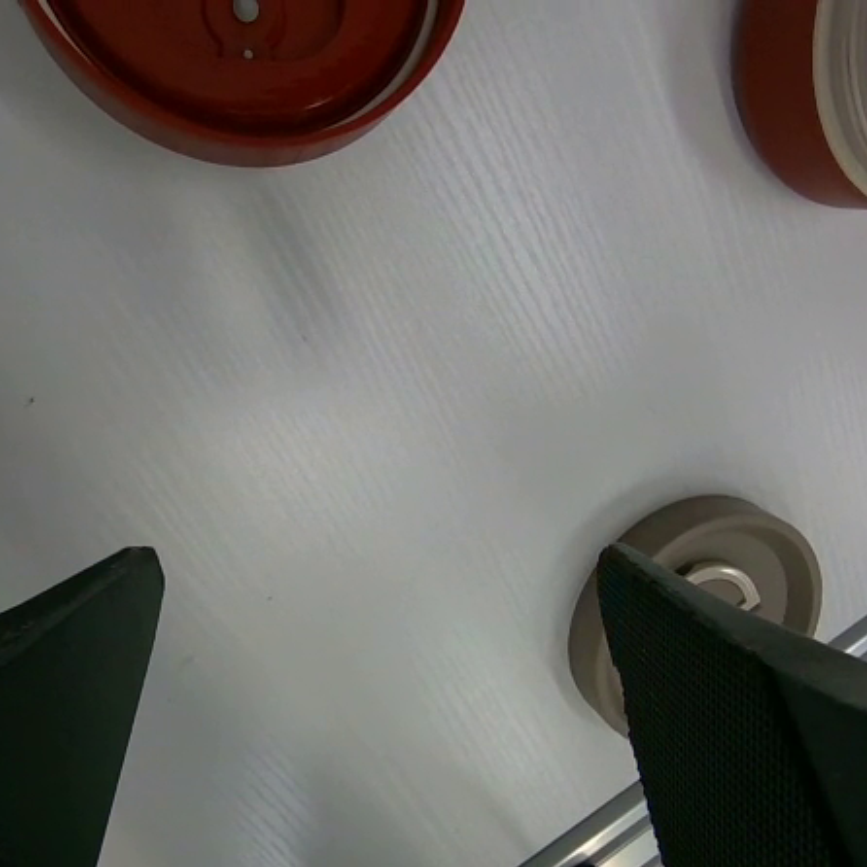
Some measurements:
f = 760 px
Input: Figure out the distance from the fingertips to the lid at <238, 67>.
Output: 13.1cm
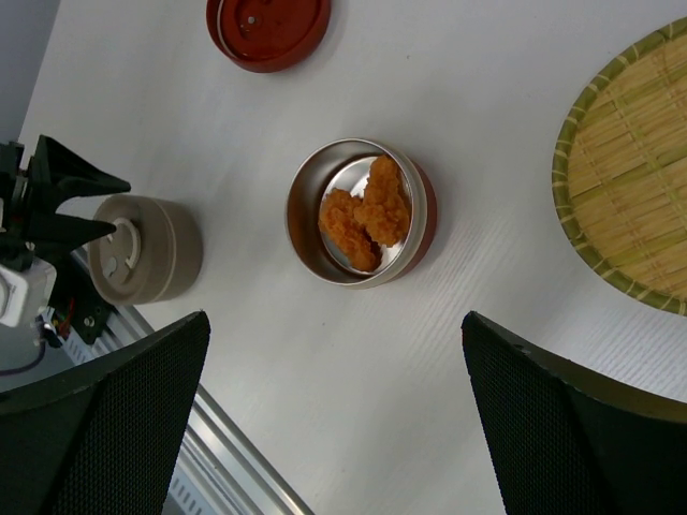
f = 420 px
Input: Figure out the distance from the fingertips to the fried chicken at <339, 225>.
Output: 18.5cm
